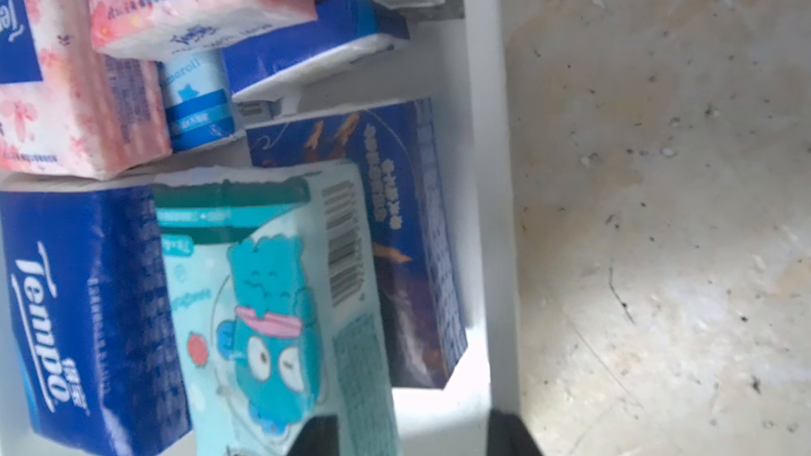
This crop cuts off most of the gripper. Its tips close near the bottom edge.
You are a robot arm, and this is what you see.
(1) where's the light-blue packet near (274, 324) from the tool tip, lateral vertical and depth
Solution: 26 mm left, then 6 mm up, then 23 mm forward
